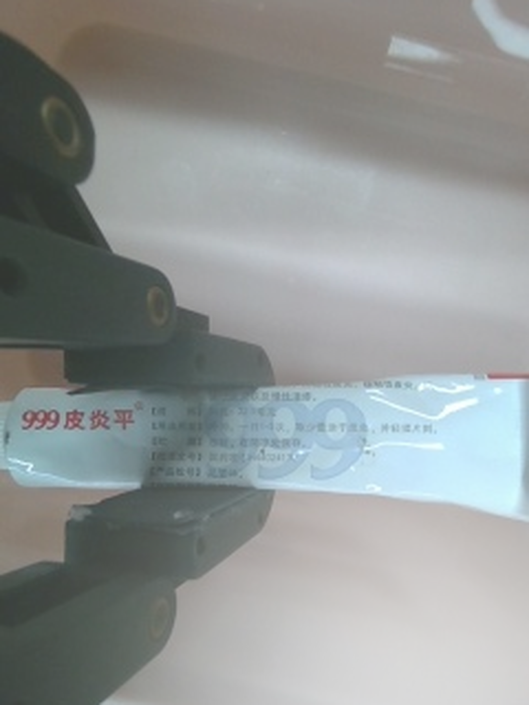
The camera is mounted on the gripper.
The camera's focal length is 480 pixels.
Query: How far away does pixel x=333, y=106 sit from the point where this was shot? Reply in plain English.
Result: Along the camera's viewing axis, pixel x=333, y=106 is 17.6cm out.
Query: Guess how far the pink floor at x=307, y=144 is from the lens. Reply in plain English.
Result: Seen from the camera, the pink floor at x=307, y=144 lies at a depth of 18.0cm.
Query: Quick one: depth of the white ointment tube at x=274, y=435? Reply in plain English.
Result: In camera coordinates, the white ointment tube at x=274, y=435 has a depth of 9.3cm.
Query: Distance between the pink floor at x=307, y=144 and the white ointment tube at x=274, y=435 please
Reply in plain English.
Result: distance from the pink floor at x=307, y=144 to the white ointment tube at x=274, y=435 is roughly 12.7cm
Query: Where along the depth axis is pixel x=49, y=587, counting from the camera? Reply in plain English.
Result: The distance from the camera to pixel x=49, y=587 is 6.6cm.
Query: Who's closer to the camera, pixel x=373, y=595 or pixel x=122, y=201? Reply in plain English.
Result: Of pixel x=373, y=595 and pixel x=122, y=201, nearest the camera position is pixel x=373, y=595.
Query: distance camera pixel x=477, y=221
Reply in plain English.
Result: The camera is separated from pixel x=477, y=221 by 18.2cm.
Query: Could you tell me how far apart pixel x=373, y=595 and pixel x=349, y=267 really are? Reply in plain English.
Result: In the real scene, pixel x=373, y=595 and pixel x=349, y=267 are separated by 11.7cm, point to point.
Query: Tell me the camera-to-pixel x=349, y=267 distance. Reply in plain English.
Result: In this image, the depth of pixel x=349, y=267 is roughly 18.8cm.
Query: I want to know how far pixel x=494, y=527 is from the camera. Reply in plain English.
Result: The depth of pixel x=494, y=527 is 17.9cm.
